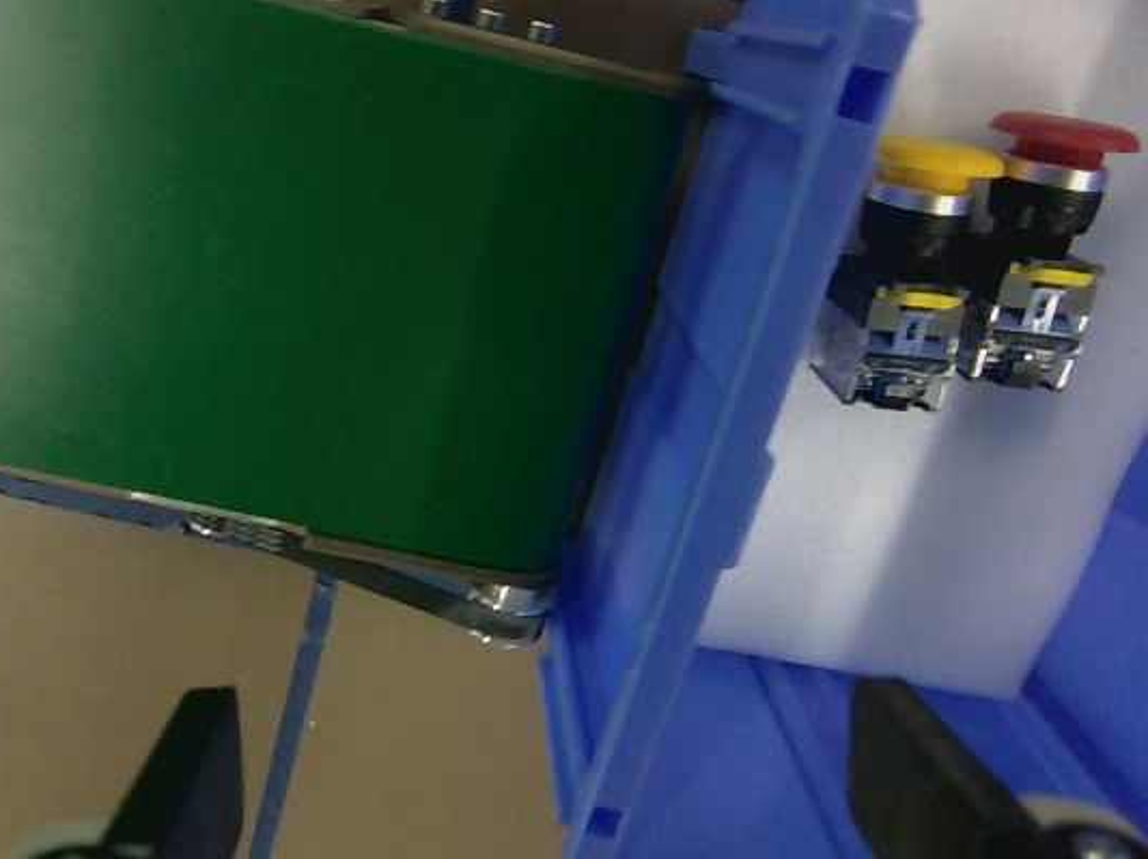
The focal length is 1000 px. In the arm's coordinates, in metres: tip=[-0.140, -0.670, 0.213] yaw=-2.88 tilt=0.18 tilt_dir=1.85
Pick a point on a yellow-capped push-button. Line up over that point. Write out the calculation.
Yellow-capped push-button: at (907, 257)
Going straight down, the gripper lands at: (503, 419)
Error right in the image ≈ 0.122 m
Error up in the image ≈ 0.042 m
Image right, in the arm's axes = (cos(yaw), sin(yaw)) = (cos(-2.88), sin(-2.88)) = (-0.966, -0.259)
Image up, in the arm's axes = (-sin(yaw), cos(yaw)) = (0.259, -0.966)
Move = error right · image right + error up · image up = 0.122 · (-0.966, -0.259) + 0.042 · (0.259, -0.966) = (-0.107, -0.072) m
New position = tip + move = (-0.140, -0.670) + (-0.107, -0.072) = (-0.247, -0.742) m
Length of the move = √((-0.107)² + (-0.072)²) = 0.129 m
Lined up already (within 0.02 m)? 0.129 ≥ 0.02, so no
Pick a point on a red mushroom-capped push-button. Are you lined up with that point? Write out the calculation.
Red mushroom-capped push-button: at (1041, 257)
Going straight down, the gripper lands at: (503, 419)
Error right in the image ≈ 0.161 m
Error up in the image ≈ 0.042 m
Image right, in the arm's axes = (cos(yaw), sin(yaw)) = (cos(-2.88), sin(-2.88)) = (-0.966, -0.259)
Image up, in the arm's axes = (-sin(yaw), cos(yaw)) = (0.259, -0.966)
Move = error right · image right + error up · image up = 0.161 · (-0.966, -0.259) + 0.042 · (0.259, -0.966) = (-0.145, -0.082) m
New position = tip + move = (-0.140, -0.670) + (-0.145, -0.082) = (-0.285, -0.752) m
Length of the move = √((-0.145)² + (-0.082)²) = 0.167 m
Lined up (within 0.02 m)? 0.167 ≥ 0.02, so no
